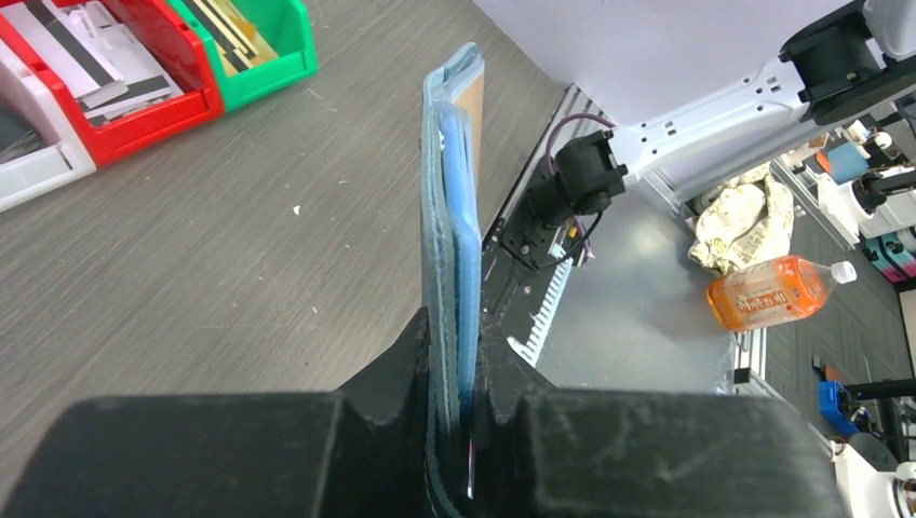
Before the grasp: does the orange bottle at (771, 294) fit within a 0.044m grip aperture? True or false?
false

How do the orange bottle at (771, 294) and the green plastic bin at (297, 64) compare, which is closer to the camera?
green plastic bin

